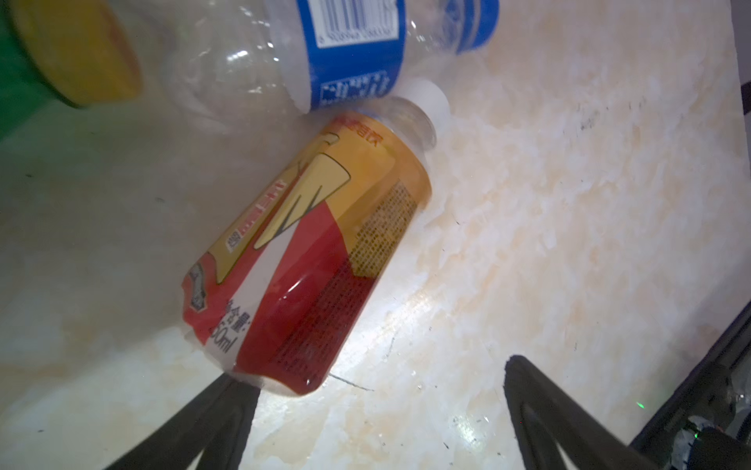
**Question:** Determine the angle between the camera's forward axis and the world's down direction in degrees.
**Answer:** 20

